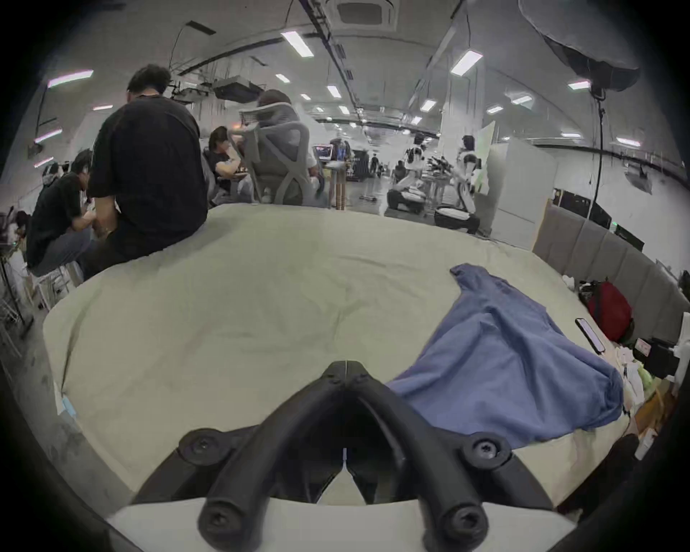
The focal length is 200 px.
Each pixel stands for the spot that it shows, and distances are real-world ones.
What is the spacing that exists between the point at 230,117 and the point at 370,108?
4.594 metres

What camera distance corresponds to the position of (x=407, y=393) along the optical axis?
0.208 m

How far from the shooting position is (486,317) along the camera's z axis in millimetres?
352

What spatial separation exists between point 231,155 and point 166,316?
157.9cm

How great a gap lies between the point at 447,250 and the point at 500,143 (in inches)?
133.36

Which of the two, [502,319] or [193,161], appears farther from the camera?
[193,161]

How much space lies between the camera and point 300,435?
0.198 ft

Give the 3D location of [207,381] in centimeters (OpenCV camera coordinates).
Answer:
(-17.7, 13.4, 20.2)

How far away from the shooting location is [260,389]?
8.30 inches

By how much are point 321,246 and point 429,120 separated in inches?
290.66

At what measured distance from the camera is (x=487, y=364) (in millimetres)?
255

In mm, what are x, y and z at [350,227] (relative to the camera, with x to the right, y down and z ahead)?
(20, -189, 775)

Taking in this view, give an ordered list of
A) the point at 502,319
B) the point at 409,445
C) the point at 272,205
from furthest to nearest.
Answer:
the point at 272,205
the point at 502,319
the point at 409,445

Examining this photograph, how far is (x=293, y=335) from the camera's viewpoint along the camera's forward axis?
0.960 feet

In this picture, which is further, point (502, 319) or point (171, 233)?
point (171, 233)

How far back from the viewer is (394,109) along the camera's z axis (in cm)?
529.4

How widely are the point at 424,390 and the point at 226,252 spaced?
1.841 feet

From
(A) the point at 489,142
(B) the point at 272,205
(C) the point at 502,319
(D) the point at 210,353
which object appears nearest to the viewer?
(D) the point at 210,353

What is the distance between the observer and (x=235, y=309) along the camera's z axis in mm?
325

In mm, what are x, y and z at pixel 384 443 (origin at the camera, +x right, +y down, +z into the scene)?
(15, 65, 61)

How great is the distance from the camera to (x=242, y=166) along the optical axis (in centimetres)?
123.7

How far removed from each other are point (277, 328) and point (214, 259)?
317mm

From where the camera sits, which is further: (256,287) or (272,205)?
(272,205)
